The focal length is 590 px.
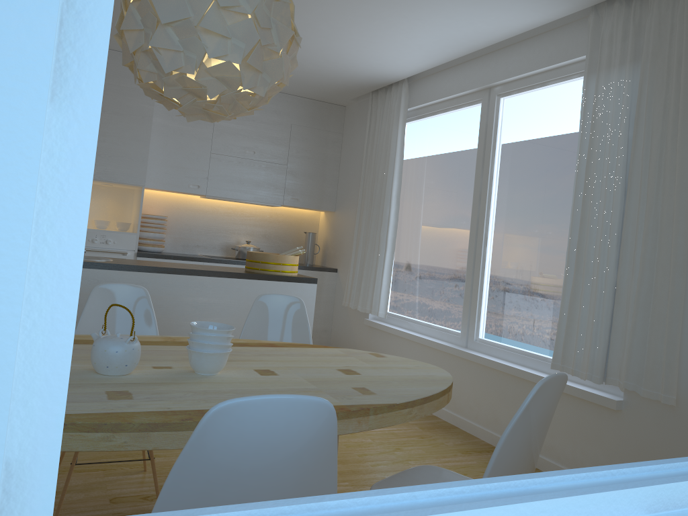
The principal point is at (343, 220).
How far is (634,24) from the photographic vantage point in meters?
3.18

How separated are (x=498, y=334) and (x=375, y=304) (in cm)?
138

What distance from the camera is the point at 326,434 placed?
3.89 ft

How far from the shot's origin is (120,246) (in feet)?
17.3

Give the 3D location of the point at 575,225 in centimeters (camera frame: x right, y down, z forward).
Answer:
(132, 3, 338)

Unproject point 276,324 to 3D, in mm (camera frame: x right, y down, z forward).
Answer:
(-360, 554, 3174)

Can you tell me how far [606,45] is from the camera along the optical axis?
3.31 metres

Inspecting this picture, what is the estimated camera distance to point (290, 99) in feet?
20.3

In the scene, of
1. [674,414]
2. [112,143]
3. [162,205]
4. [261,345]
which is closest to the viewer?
[261,345]

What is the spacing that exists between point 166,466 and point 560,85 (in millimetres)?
3210

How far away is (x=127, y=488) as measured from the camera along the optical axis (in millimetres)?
2695

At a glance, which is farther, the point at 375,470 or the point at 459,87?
the point at 459,87

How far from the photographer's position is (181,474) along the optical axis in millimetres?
1088

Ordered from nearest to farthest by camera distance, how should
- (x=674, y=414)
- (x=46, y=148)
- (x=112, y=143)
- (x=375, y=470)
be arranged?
(x=46, y=148) < (x=674, y=414) < (x=375, y=470) < (x=112, y=143)

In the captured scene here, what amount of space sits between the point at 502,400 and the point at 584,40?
2.30m

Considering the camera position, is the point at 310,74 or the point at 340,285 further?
the point at 340,285

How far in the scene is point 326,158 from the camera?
6.36 metres

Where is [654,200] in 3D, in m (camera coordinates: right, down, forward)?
(1.54, -0.10, 2.94)

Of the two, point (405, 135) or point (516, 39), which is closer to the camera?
point (516, 39)

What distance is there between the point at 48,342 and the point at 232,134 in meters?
5.72

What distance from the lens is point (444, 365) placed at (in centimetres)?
442

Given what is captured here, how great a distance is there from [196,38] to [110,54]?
383 cm

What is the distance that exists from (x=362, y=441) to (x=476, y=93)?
8.68ft
